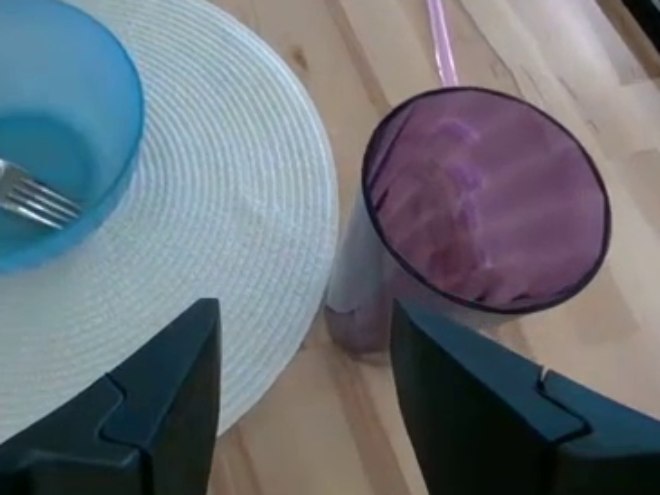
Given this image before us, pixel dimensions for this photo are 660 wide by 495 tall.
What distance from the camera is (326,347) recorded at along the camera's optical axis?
0.341m

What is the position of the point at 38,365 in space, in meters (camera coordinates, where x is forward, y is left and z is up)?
(0.306, 0.158, -0.065)

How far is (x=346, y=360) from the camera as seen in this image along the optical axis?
340mm

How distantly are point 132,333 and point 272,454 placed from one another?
0.331ft

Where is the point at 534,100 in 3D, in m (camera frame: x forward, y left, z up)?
(0.440, -0.146, 0.107)

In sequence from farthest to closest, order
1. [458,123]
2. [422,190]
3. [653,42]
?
[653,42] → [422,190] → [458,123]

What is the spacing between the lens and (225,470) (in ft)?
1.002

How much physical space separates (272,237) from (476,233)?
0.135 meters

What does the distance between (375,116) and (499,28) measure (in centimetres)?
13.6

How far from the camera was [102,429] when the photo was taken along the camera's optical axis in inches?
2.33

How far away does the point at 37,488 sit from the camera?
3.5 centimetres

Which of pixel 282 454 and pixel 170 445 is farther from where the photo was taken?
pixel 282 454

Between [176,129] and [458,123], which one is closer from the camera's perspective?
[458,123]

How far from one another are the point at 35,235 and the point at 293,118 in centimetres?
18.2

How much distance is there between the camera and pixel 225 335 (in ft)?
1.087

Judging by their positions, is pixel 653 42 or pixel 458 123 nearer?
pixel 458 123

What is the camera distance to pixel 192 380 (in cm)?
7.4

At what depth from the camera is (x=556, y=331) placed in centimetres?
37.1

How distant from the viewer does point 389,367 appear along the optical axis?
1.127ft

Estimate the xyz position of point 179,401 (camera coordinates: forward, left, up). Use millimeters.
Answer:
(68, 18, -18)

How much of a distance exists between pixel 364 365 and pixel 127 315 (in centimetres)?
13.8

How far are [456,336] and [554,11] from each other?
18.27 inches

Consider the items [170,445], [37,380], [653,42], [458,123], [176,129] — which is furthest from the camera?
[653,42]
